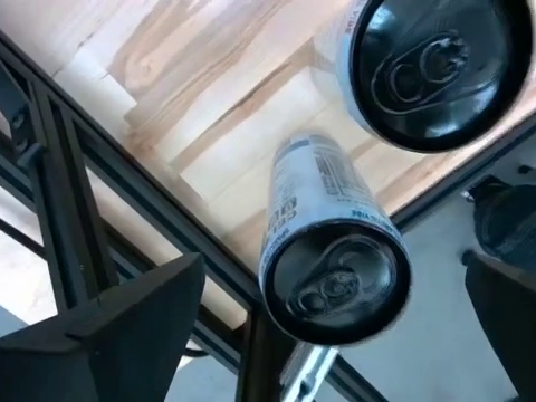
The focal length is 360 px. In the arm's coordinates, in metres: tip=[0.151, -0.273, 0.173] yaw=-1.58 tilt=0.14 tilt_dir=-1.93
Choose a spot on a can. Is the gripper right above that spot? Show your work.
Can: at (334, 267)
Going straight down, the gripper lands at: (323, 236)
Offset right in the image ≈ 0.004 m
Offset up in the image ≈ -0.012 m
Image right, in the arm's axes = (cos(yaw), sin(yaw)) = (cos(-1.58), sin(-1.58)) = (-0.009, -1.000)
Image up, in the arm's axes = (-sin(yaw), cos(yaw)) = (1.000, -0.009)
Move = offset right × image right + offset up × image up = 0.004 × (-0.009, -1.000) + (-0.012) × (1.000, -0.009) = (-0.012, -0.004) m
Target = tip + move = (0.151, -0.273) + (-0.012, -0.004) = (0.139, -0.277) m
Length of the move = √((-0.012)² + (-0.004)²) = 0.013 m
Lined up (within 0.02 m)? 0.013 < 0.02, so yes
